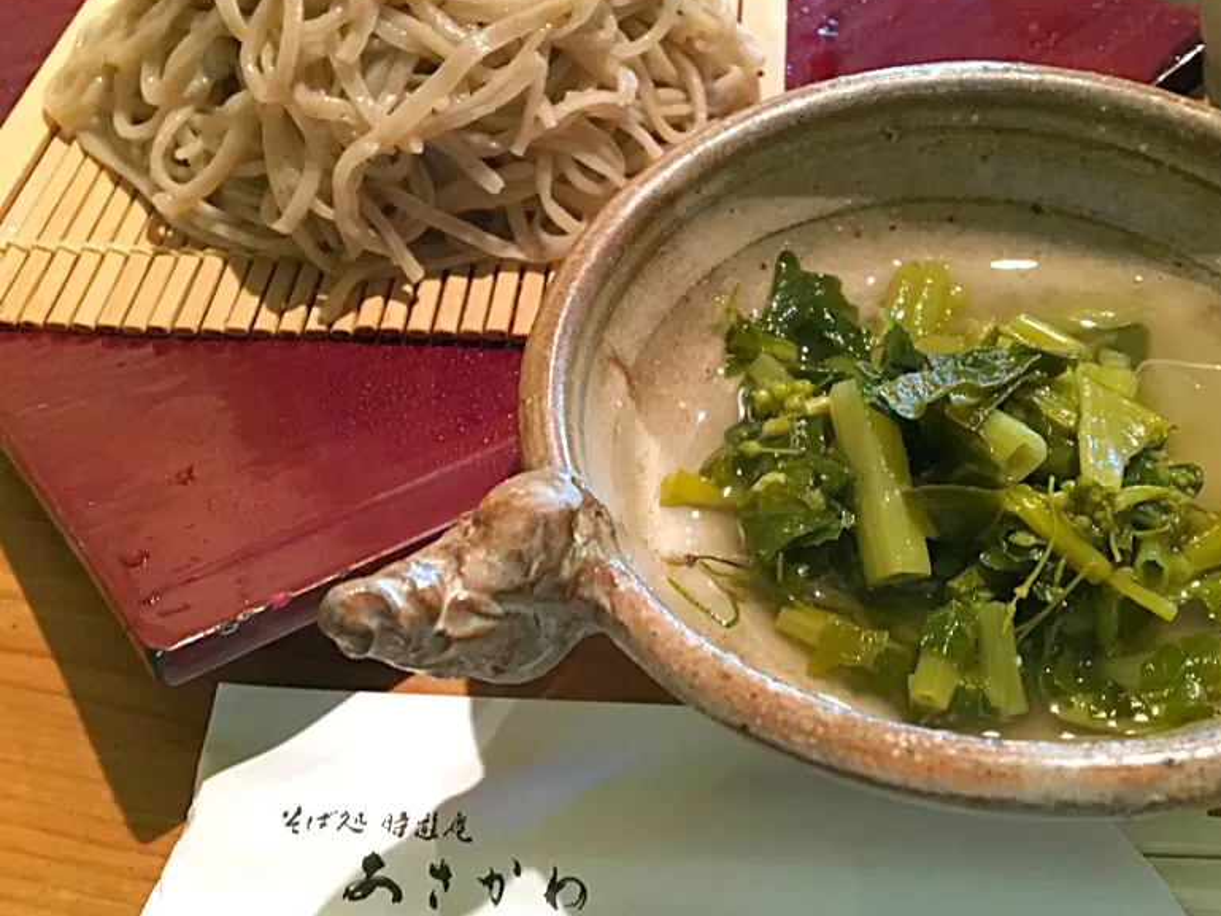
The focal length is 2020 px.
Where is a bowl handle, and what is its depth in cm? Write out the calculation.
Position in the image: (486, 586)
Endpoints: (343, 650), (610, 532)
Span in the image = √((610 − 343)² + (650 − 532)²) = 292 px
Real span ≈ 3.9 cm
Distance = focal length × real span / span in the image = 2020 × 3.9 / 292 = 27.0 cm
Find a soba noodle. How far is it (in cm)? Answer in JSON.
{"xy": [400, 8], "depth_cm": 39.8}
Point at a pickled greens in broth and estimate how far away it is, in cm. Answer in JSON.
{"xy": [982, 515], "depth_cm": 31.5}
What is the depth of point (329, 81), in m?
0.395
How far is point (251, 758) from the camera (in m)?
0.321
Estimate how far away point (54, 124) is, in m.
0.430
